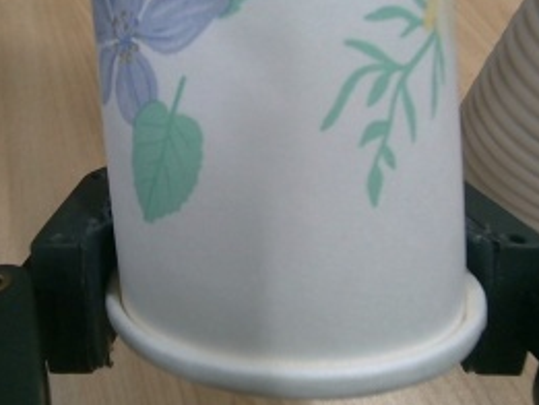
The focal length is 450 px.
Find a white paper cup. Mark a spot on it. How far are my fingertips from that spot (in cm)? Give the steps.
Where the fingertips would meet: pixel (261, 193), depth: about 11.2 cm
White paper cup: pixel (296, 292), depth: about 5.5 cm
Ahead = object depth - fingertip depth = 5.5 - 11.2 = -5.7 cm
Right of the fingertips: about 0.0 cm
Down from the fingertips: about 0.9 cm
Total distance = sqrt(ahead^2 + right^2 + down^2) = sqrt((-5.7)^2 + 0.0^2 + 0.9^2) = 5.8 cm
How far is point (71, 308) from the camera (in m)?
0.068
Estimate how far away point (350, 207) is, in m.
0.055
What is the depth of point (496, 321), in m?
0.069
